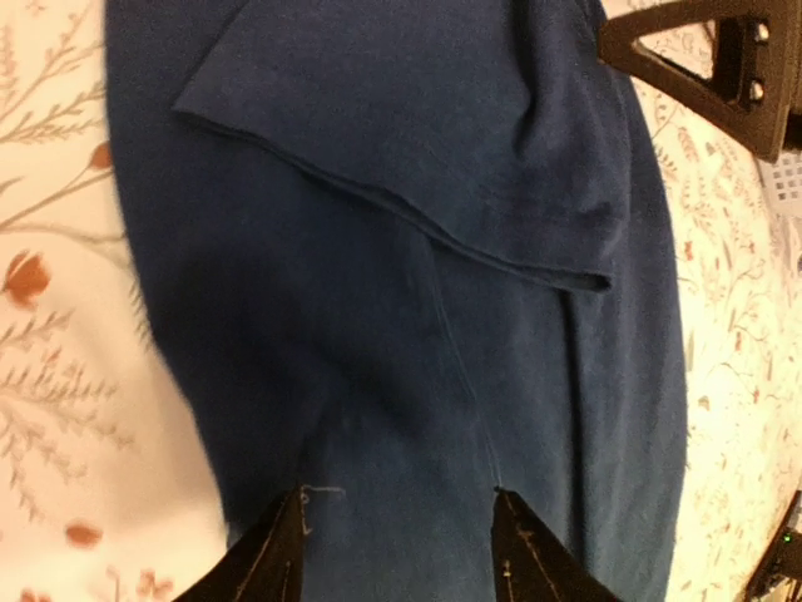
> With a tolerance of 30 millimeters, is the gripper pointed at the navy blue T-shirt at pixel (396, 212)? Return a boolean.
False
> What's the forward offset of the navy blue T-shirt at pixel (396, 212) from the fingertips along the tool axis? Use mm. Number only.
60
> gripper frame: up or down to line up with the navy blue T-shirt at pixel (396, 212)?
up
